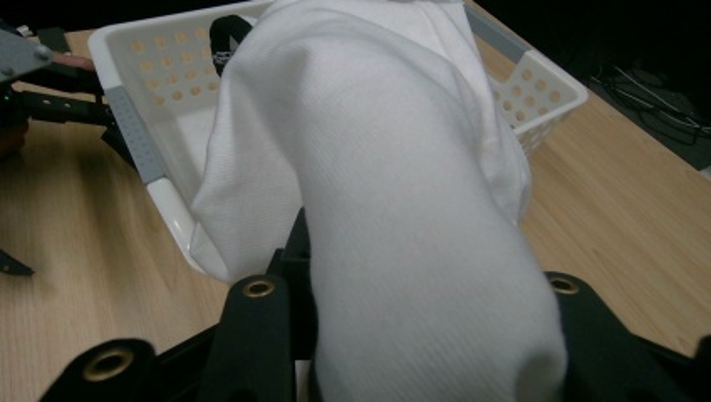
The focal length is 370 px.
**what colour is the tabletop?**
light brown

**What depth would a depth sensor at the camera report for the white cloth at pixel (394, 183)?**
About 65 mm.

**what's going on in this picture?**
a black gripper is holding a piece of white fabric over a white plastic basket on a wooden table, with another robot arm or gripper partly visible on the left.

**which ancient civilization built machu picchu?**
the inca

